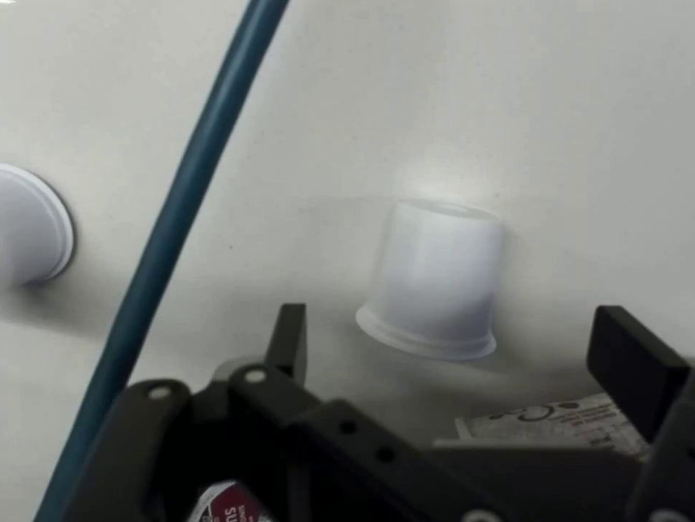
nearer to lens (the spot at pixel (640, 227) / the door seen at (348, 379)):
no door visible
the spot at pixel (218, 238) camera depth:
209 mm
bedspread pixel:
can't see any bedspread
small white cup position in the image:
(438, 278)
